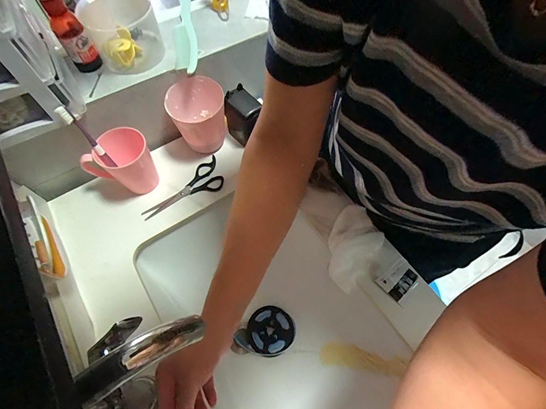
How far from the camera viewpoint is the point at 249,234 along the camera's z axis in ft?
1.214

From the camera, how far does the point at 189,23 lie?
0.553m

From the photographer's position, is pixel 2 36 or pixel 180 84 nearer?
pixel 2 36

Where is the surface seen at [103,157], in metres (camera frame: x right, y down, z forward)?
(-0.288, -0.079, 0.488)

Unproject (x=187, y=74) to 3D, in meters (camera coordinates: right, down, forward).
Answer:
(-0.155, -0.235, 0.529)

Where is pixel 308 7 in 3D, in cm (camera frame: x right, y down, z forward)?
(2.9, -15.8, 23.7)

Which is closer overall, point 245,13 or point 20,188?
point 20,188

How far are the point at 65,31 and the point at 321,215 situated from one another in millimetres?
513

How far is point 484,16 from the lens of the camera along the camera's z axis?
7.44 inches

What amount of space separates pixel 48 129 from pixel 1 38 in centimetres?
14.2

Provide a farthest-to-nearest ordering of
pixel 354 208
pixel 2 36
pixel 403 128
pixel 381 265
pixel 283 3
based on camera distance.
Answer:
pixel 354 208 > pixel 381 265 > pixel 2 36 > pixel 403 128 > pixel 283 3

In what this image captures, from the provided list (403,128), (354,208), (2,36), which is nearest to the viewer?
(403,128)

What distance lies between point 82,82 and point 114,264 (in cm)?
30.8

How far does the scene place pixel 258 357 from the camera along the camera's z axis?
1.881 ft

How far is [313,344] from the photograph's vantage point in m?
0.585

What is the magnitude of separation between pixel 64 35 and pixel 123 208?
289 millimetres

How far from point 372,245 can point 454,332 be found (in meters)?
0.231

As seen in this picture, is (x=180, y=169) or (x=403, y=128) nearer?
(x=403, y=128)

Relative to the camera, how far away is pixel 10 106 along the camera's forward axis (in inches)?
15.38

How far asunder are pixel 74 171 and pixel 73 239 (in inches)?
5.73

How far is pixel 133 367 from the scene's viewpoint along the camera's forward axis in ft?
0.649

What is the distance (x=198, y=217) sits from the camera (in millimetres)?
571

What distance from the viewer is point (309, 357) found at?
57.2 cm
